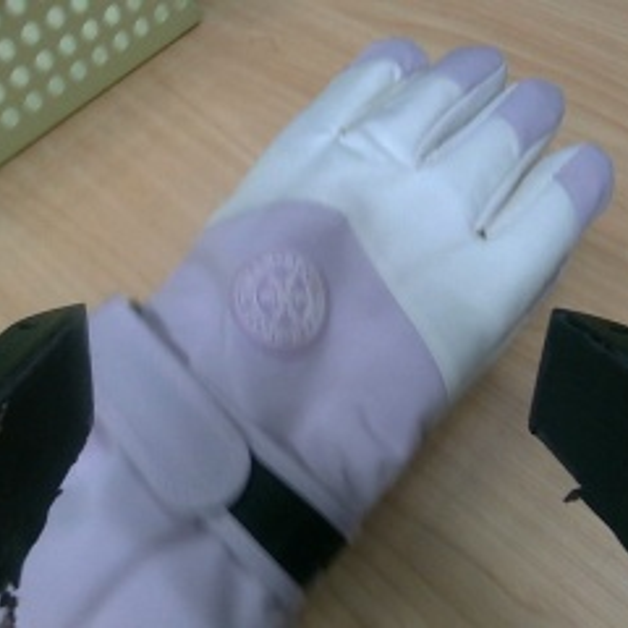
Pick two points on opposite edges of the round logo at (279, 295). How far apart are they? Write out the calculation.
Real size ~ 2.8 cm
Opposite edges: (279, 252), (279, 349)
Apparent size = 349 - 252 = 97 px
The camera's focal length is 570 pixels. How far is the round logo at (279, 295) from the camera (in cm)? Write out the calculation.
Distance = focal length * real size / apparent size = 570 * 2.8 / 97 = 16.5 cm
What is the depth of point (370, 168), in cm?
17.9
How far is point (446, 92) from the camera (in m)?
0.181
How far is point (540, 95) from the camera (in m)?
0.184
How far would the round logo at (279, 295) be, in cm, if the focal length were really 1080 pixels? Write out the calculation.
Distance = focal length * real size / apparent size = 1080 * 2.8 / 97 = 31.2 cm
